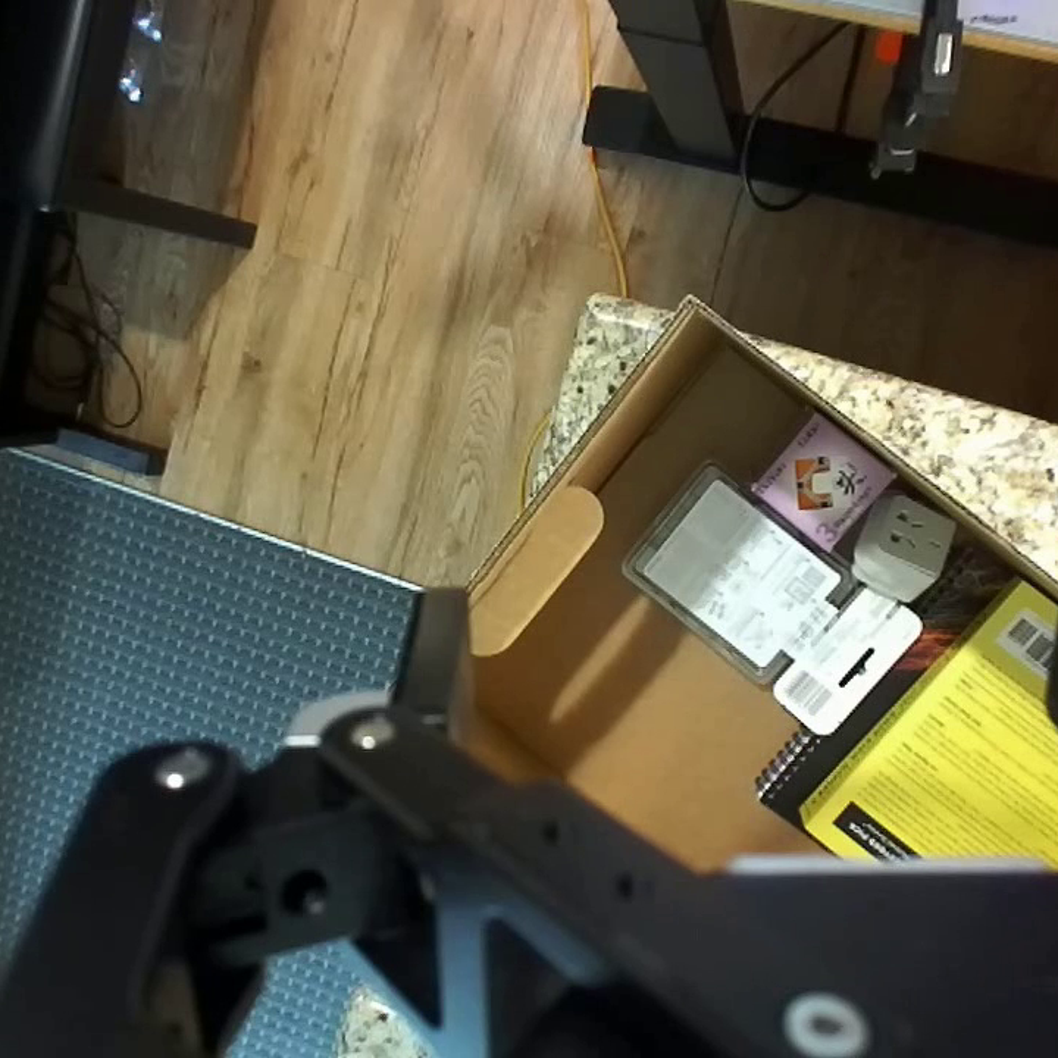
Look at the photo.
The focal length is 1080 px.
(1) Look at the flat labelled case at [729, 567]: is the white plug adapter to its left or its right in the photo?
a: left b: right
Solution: b
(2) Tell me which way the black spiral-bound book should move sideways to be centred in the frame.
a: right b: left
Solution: b
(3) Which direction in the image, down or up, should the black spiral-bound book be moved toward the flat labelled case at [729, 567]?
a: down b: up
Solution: b
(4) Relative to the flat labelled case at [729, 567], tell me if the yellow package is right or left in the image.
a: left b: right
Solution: b
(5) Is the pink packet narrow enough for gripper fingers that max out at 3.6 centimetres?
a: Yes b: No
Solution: b
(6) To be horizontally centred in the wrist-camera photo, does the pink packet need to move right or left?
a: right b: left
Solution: b
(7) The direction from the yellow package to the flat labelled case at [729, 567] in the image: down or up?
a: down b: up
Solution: b
